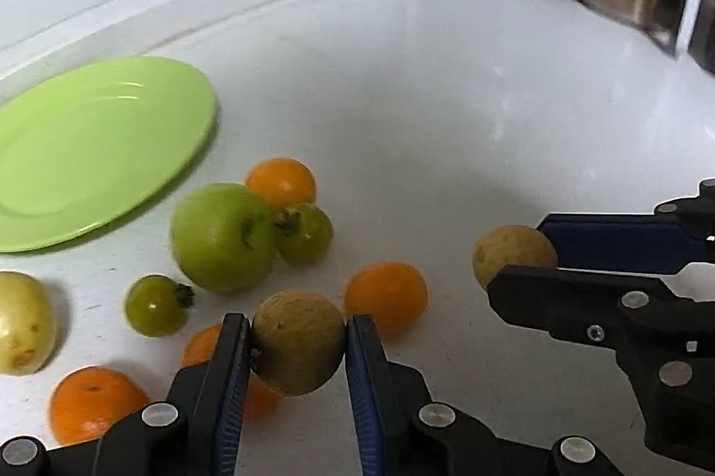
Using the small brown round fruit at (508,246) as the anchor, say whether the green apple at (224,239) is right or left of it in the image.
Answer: left
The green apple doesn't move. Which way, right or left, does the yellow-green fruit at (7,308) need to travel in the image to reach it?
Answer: right
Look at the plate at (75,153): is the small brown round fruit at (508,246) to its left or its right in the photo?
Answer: right
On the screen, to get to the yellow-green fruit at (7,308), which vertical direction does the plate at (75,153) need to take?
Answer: down
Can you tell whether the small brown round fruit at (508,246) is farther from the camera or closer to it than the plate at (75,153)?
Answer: closer
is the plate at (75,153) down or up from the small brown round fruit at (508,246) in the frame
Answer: up
